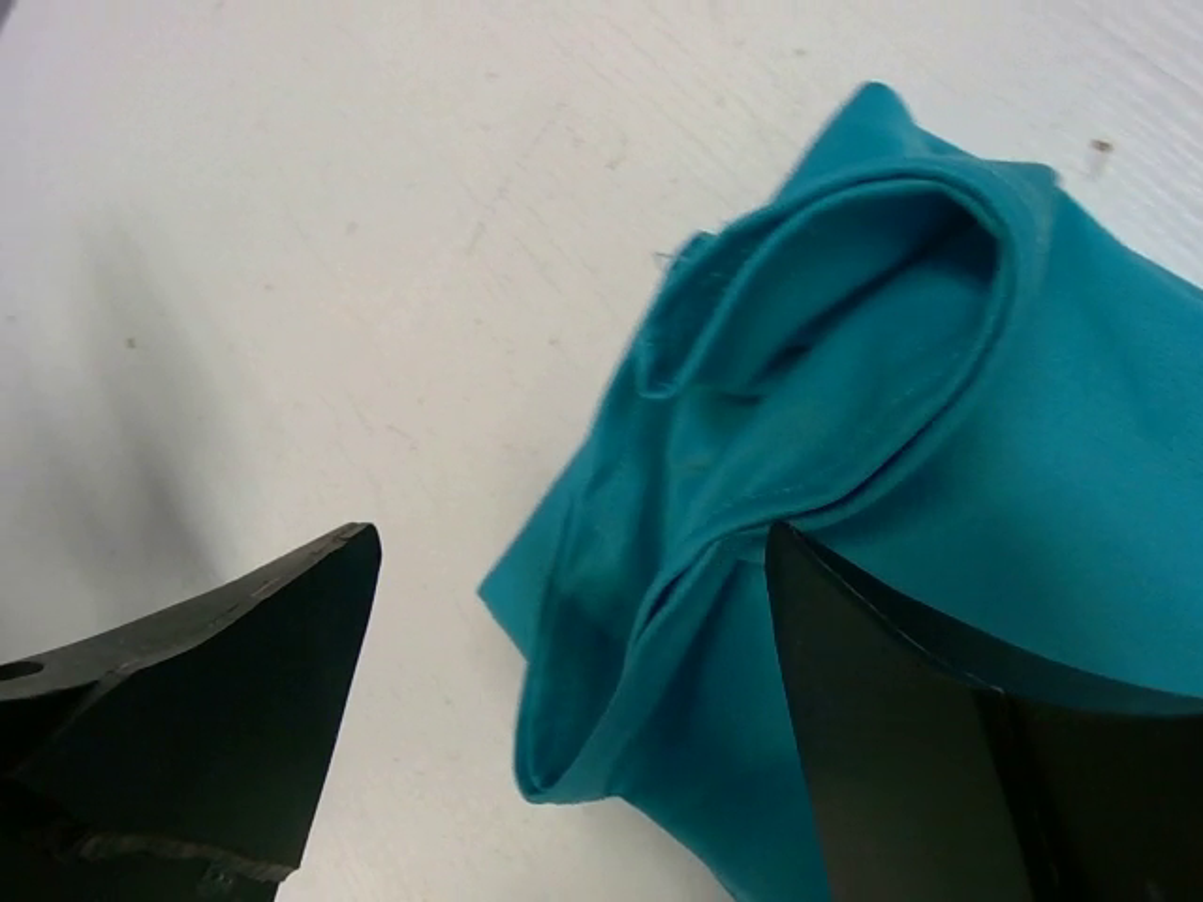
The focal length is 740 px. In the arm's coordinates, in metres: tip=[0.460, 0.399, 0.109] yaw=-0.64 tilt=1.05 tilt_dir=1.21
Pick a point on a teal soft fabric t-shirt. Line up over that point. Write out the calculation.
Teal soft fabric t-shirt: at (916, 365)
Spot straight below the gripper: (668, 542)
Gap right in the picture ~ 0.064 m
Gap up in the picture ~ 0.041 m
Picture right, in the arm's axes = (cos(yaw), sin(yaw)) = (cos(-0.64), sin(-0.64)) = (0.802, -0.597)
Picture up, in the arm's axes = (-sin(yaw), cos(yaw)) = (0.597, 0.802)
Move = gap right * picture right + gap up * picture up = 0.064 * (0.802, -0.597) + 0.041 * (0.597, 0.802) = (0.076, -0.005) m
Target = tip + move = (0.460, 0.399) + (0.076, -0.005) = (0.536, 0.394) m
Distance to move = sqrt(0.076**2 + (-0.005)**2) = 0.076 m
Already lined up (within 0.02 m)? 0.076 >= 0.02, so no
